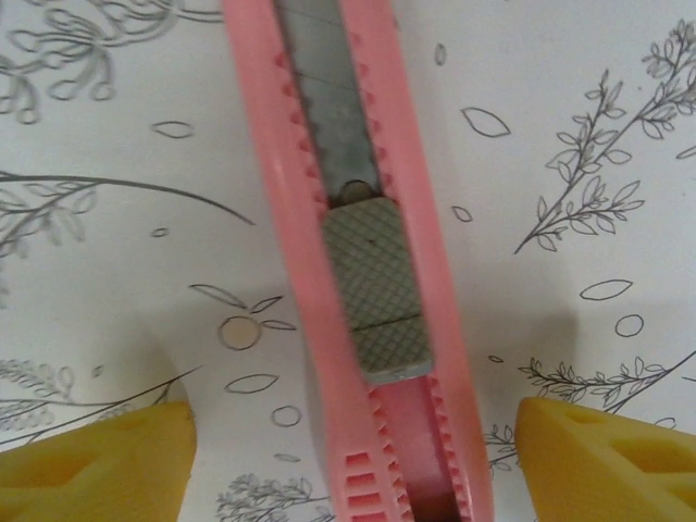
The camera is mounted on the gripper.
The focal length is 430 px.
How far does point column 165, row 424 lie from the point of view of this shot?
8.3 cm
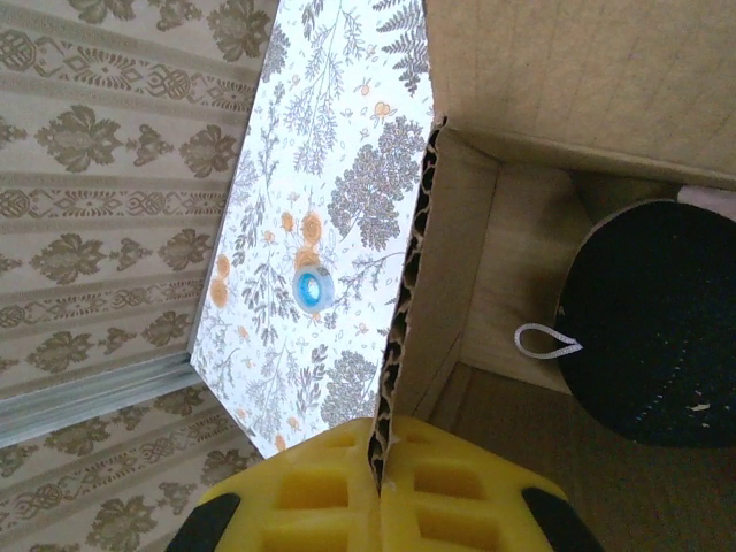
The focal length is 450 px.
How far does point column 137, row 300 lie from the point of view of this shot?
59.9 cm
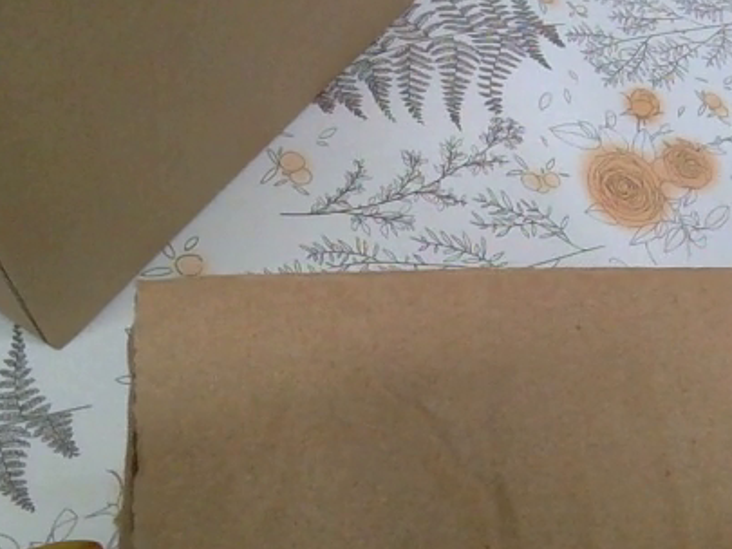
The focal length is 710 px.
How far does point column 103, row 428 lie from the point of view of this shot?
23.6 cm
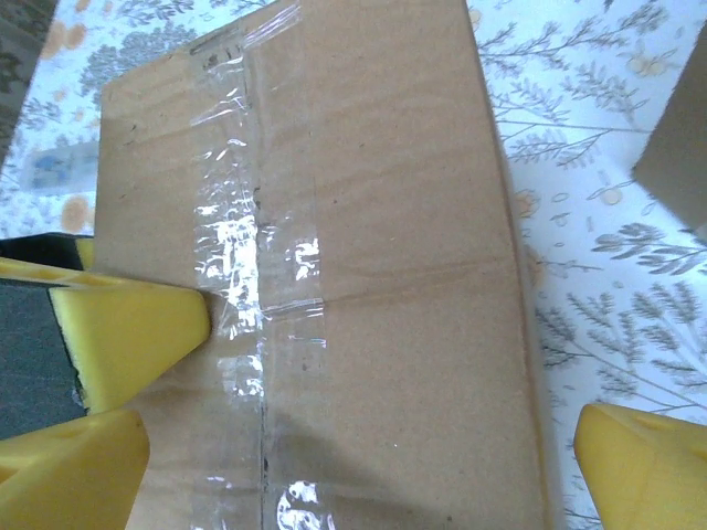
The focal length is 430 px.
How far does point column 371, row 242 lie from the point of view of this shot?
10.5 cm
